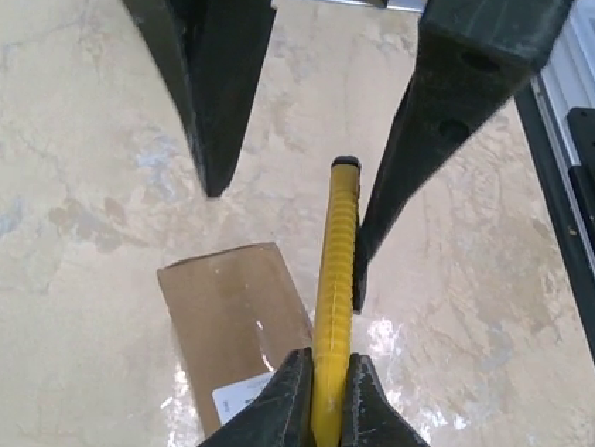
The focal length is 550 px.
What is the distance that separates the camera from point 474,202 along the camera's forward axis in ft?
1.574

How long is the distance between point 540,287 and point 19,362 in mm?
390

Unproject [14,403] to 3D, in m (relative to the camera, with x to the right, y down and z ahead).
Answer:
(-0.175, 0.112, 0.352)

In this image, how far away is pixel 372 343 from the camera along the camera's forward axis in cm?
39.8

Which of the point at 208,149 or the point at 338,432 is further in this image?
the point at 208,149

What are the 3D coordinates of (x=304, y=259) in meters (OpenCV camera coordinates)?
(0.006, 0.028, 0.430)

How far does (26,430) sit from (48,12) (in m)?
0.378

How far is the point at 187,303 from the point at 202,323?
0.015 metres

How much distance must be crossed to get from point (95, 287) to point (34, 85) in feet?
0.653

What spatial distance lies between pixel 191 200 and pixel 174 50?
0.299 metres

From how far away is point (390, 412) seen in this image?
9.7 centimetres

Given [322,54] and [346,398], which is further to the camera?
[322,54]

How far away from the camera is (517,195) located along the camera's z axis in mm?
491

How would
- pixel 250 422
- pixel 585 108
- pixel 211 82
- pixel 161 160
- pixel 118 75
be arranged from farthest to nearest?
pixel 585 108
pixel 118 75
pixel 161 160
pixel 211 82
pixel 250 422

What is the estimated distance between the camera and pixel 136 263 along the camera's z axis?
41.3cm

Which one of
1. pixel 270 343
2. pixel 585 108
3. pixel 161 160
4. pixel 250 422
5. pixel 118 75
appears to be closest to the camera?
pixel 250 422

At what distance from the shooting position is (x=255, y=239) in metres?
0.435

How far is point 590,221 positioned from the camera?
0.479m

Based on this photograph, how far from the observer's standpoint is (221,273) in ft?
1.103

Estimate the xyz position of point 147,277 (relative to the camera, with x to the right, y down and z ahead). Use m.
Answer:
(-0.107, 0.040, 0.408)

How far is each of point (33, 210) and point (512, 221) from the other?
38.6cm

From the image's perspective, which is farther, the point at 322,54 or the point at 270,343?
the point at 322,54

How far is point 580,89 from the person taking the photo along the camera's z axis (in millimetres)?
576
